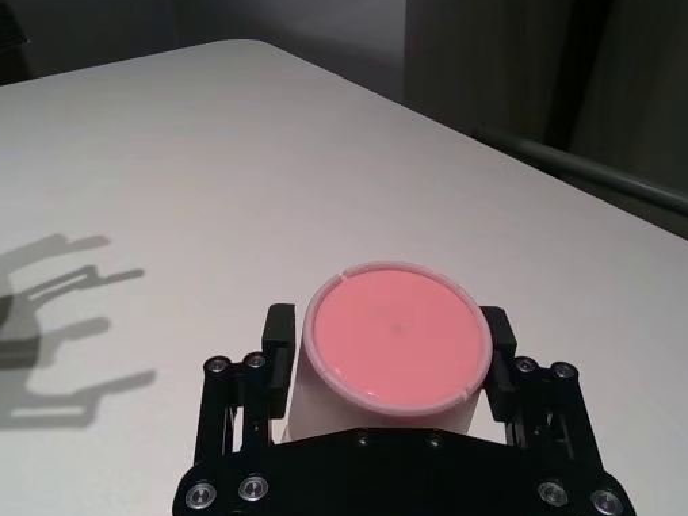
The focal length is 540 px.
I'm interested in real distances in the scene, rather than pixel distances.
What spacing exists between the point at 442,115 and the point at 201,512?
0.622 m

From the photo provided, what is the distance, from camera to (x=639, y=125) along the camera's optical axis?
0.756 meters

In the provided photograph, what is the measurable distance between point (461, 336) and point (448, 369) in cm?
1.2

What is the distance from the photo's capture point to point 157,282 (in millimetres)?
313

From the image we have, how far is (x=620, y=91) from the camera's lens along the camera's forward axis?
29.85 inches

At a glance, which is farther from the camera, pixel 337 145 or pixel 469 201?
pixel 337 145

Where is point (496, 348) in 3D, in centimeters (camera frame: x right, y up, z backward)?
(4.5, -2.7, -15.8)

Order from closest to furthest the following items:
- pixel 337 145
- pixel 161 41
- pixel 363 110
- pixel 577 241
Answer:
pixel 577 241 < pixel 337 145 < pixel 363 110 < pixel 161 41

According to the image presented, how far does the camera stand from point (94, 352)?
0.890ft

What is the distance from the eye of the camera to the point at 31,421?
0.239m

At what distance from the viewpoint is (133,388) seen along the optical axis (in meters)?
0.253

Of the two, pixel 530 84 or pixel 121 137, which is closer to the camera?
pixel 121 137

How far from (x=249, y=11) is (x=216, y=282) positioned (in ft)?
1.812

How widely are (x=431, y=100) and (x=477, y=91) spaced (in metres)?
0.102

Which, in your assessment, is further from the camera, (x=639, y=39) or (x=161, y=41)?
(x=161, y=41)

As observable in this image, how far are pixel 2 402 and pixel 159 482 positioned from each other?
0.093 meters

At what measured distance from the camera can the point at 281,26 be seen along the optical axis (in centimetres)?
69.8

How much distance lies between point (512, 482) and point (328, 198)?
11.44 inches

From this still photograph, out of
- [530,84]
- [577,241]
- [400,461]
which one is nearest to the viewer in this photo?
[400,461]

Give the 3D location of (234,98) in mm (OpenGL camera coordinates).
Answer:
(-108, 159, -532)

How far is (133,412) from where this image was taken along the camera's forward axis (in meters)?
0.243

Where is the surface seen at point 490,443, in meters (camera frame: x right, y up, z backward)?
(0.032, -0.041, -0.116)

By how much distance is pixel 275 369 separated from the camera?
0.150 metres
